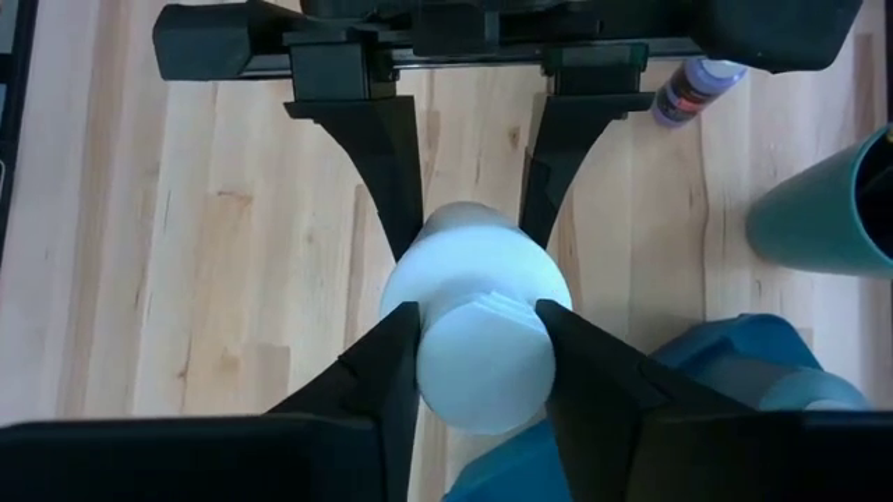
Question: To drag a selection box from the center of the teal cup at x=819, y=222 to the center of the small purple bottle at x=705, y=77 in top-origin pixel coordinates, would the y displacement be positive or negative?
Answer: negative

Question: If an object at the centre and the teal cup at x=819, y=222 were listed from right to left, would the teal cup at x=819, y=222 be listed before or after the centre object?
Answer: before

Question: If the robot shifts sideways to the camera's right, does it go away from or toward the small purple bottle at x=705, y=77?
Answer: toward

